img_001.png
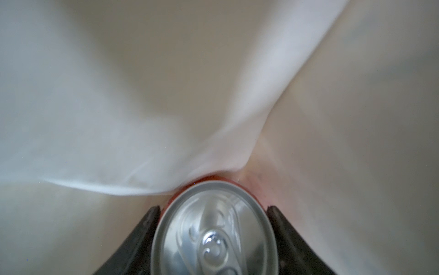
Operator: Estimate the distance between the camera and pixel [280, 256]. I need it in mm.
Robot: 78
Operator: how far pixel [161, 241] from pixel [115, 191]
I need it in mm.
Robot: 53
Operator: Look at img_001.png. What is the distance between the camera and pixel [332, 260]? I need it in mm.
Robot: 143
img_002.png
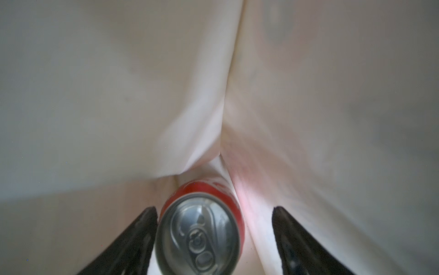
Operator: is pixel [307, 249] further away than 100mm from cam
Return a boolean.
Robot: False
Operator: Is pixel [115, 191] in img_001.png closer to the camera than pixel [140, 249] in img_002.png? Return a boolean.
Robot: False
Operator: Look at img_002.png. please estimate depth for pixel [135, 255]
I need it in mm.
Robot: 68
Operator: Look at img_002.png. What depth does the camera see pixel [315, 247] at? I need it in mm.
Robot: 69
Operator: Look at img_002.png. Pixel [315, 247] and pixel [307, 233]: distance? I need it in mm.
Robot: 7
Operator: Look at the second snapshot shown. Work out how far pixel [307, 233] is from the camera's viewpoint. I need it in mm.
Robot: 76
